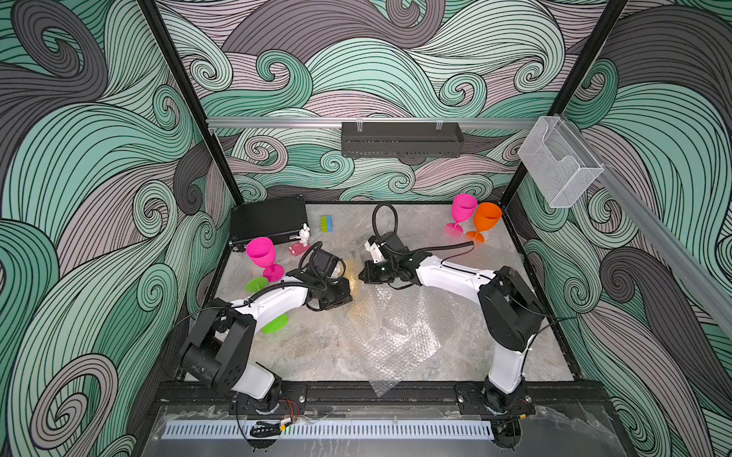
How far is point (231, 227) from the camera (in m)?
1.075
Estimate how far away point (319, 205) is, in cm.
123.2
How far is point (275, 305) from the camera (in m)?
0.531
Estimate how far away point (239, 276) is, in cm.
99.9
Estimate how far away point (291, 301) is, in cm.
58.4
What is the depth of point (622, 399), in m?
0.717
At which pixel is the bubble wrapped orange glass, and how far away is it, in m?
(487, 216), 0.979 m
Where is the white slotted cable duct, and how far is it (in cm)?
(473, 429), 71.0 cm
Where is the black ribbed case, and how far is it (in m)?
(281, 218), 1.197 m
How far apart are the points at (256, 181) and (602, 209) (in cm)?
121.3
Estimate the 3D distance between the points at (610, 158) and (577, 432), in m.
0.718
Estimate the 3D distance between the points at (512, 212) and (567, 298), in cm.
43.5
